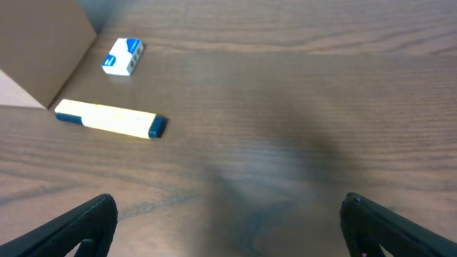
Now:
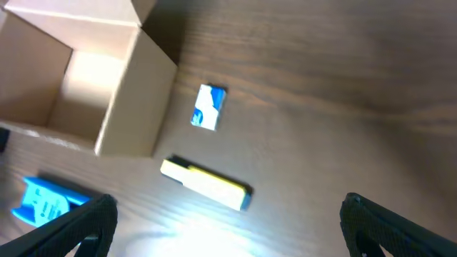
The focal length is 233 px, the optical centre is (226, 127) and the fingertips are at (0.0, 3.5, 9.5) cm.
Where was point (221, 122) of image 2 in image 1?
[135, 68]
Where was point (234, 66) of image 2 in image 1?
[152, 31]
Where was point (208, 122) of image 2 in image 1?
[120, 63]
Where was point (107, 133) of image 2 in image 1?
out of view
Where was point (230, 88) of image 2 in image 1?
[147, 45]
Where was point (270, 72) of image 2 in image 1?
[186, 31]
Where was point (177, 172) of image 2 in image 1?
[77, 108]
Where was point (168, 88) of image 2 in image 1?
[84, 48]
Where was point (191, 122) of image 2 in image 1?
[103, 66]
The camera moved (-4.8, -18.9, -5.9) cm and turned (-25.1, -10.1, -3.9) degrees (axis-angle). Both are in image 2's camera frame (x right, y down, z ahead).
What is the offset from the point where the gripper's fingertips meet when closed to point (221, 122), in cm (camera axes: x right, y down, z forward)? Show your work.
In image 1: (135, 68)
Lens distortion: small
With the camera's turn undone = (135, 68) rotated by (25.1, 10.1, 3.9) degrees = (173, -62)
Disparity in y = -62 - 122 = -184 px
Pixels from centre = -62 - 127 = -189 px
Depth = (focal length × move down - pixels from centre × move ahead) / disparity = (233 × (-18.9) - (-189) × (-5.9)) / (-184) = (-4403.7 - 1115.1) / (-184) = -5518.8 / (-184) = 30.0 cm
Right of the camera = (x - centre x) × depth / focal length = (221 - 226) × 30.0 / 233 = -0.6 cm
Down from the camera = (y - centre y) × depth / focal length = (122 - 127) × 30.0 / 233 = -0.6 cm
From the fingertips = (right, down, depth) - fingertips = (-0.6, -0.6, 30.0) - (0.0, 3.5, 9.5) = (-0.6, -4.1, 20.5) cm
Is that point where the fingertips would close? no
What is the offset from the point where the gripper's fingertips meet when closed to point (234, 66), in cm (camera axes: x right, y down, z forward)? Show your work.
In image 1: (152, 31)
Lens distortion: small
With the camera's turn undone = (152, 31) rotated by (25.1, 10.1, 3.9) degrees = (191, -123)
Disparity in y = -123 - 66 = -189 px
Pixels from centre = -123 - 127 = -250 px
Depth = (focal length × move down - pixels from centre × move ahead) / disparity = (233 × (-18.9) - (-250) × (-5.9)) / (-189) = (-4403.7 - 1475) / (-189) = -5878.7 / (-189) = 31.1 cm
Right of the camera = (x - centre x) × depth / focal length = (234 - 226) × 31.1 / 233 = 1.1 cm
Down from the camera = (y - centre y) × depth / focal length = (66 - 127) × 31.1 / 233 = -8.1 cm
From the fingertips = (right, down, depth) - fingertips = (1.1, -8.1, 31.1) - (0.0, 3.5, 9.5) = (1.1, -11.6, 21.6) cm
Is that point where the fingertips would close? no
